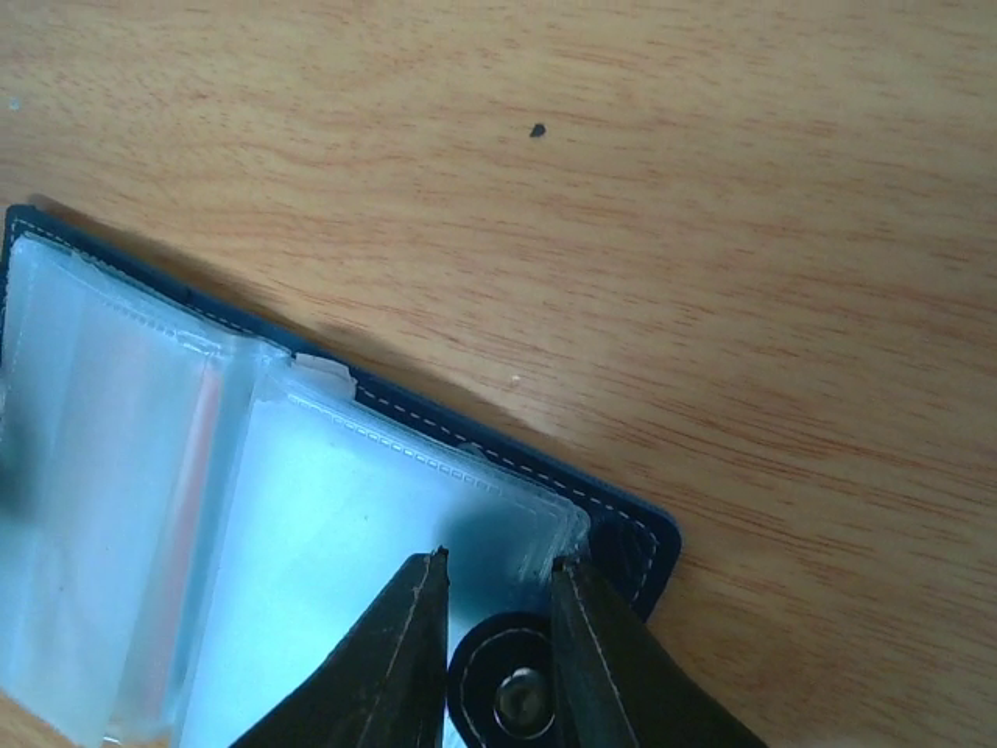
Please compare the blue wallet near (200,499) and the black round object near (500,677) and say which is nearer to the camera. the black round object
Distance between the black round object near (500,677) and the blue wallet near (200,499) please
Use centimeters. 6.8 cm
